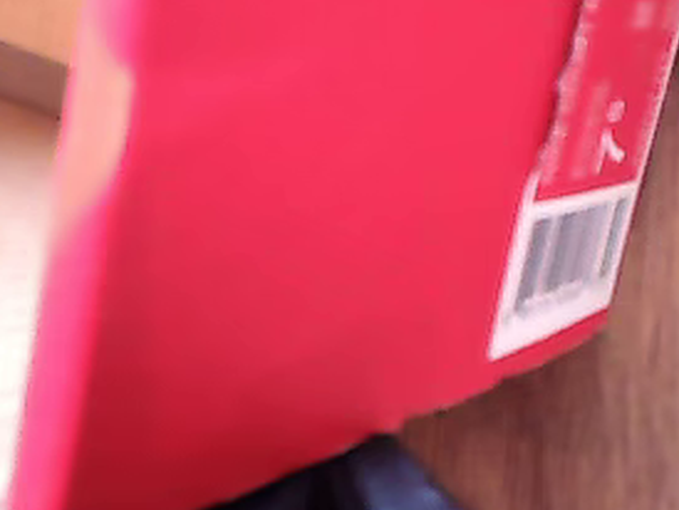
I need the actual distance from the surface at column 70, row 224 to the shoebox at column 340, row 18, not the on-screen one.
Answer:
I'd say 2.8 cm.
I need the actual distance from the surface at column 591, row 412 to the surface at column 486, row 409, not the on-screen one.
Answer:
I'd say 1.8 cm.
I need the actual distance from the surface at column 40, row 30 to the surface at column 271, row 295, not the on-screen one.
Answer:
I'd say 16.3 cm.
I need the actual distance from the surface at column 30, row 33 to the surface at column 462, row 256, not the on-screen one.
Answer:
I'd say 15.2 cm.
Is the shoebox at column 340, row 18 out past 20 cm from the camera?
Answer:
no
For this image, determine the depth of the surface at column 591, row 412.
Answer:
About 18.0 cm from the camera.
